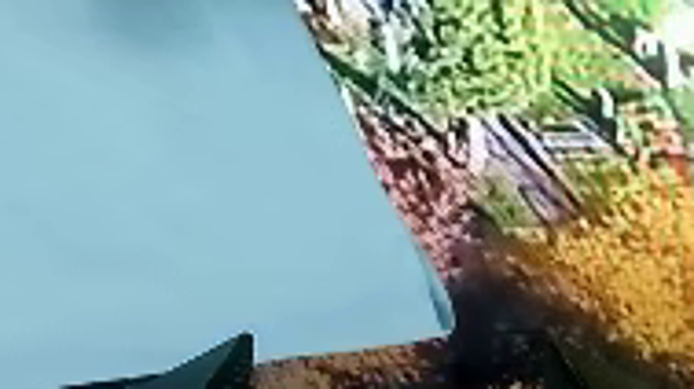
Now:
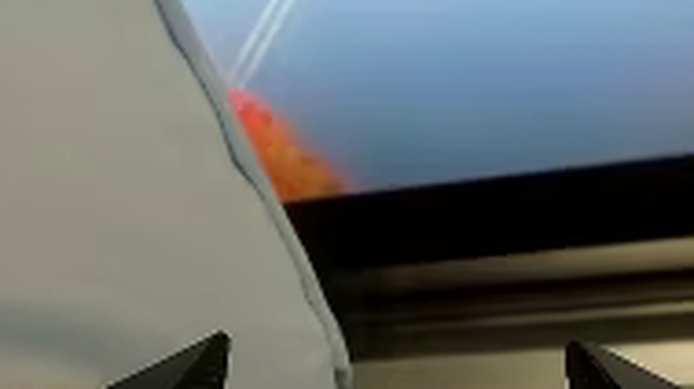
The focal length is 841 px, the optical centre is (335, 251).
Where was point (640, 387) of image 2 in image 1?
on the gripper
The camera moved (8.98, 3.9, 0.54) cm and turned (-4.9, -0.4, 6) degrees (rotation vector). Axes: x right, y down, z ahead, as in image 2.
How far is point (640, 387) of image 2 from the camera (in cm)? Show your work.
Same point in image 1: it moves with the camera, so can't triangulate
Depth by eye ≈ 14.7 cm
